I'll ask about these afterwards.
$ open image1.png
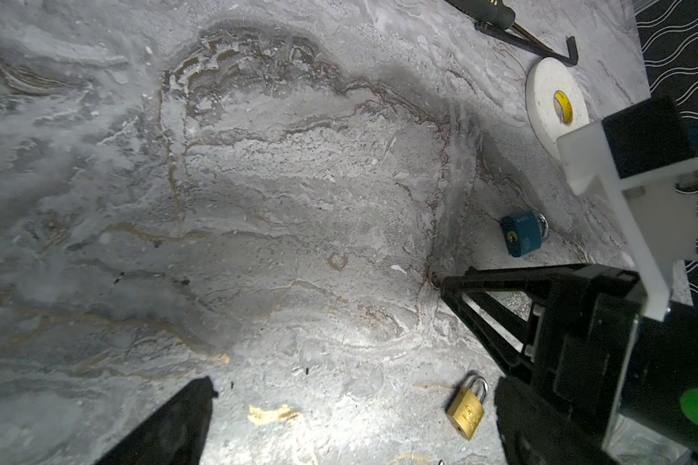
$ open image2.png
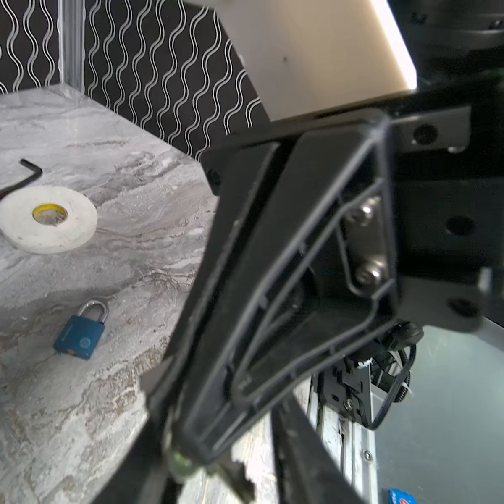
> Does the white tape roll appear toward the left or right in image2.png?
left
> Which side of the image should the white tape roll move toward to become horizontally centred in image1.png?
left
